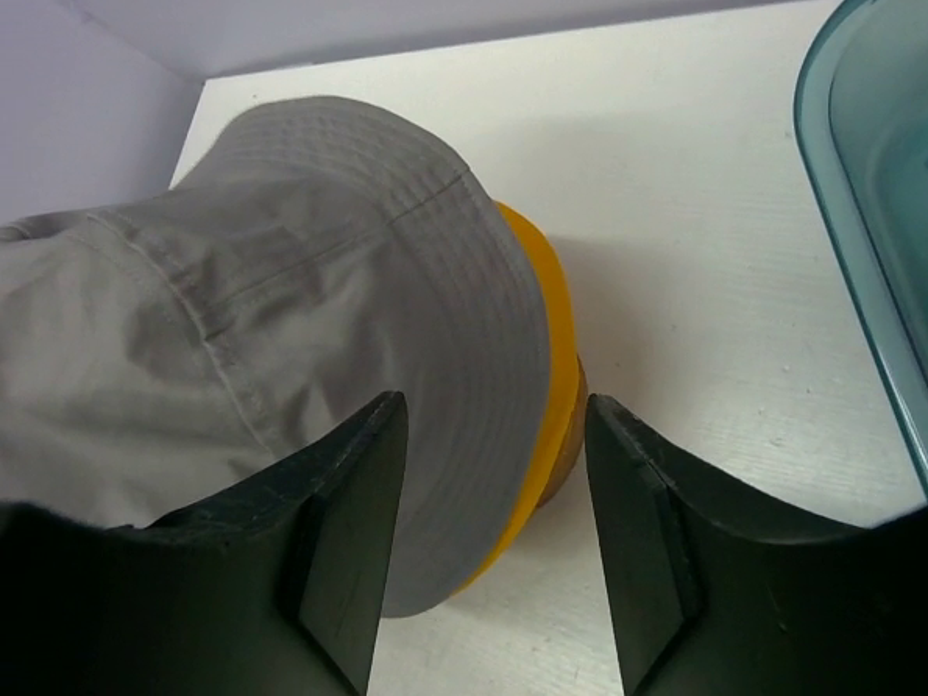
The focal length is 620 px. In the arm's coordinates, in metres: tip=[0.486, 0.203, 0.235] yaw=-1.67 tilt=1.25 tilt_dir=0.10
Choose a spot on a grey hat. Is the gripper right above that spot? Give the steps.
Grey hat: at (195, 330)
Going straight down, the gripper lands at: (709, 468)
Error right in the image ≈ -0.086 m
Error up in the image ≈ 0.025 m
Image right, in the arm's axes = (cos(yaw), sin(yaw)) = (cos(-1.67), sin(-1.67)) = (-0.099, -0.995)
Image up, in the arm's axes = (-sin(yaw), cos(yaw)) = (0.995, -0.099)
Move = error right · image right + error up · image up = -0.086 · (-0.099, -0.995) + 0.025 · (0.995, -0.099) = (0.033, 0.083) m
Target = tip + move = (0.486, 0.203) + (0.033, 0.083) = (0.519, 0.286) m
Distance to move = √(0.033² + 0.083²) = 0.089 m
Lined up (within 0.02 m)? 0.089 ≥ 0.02, so no
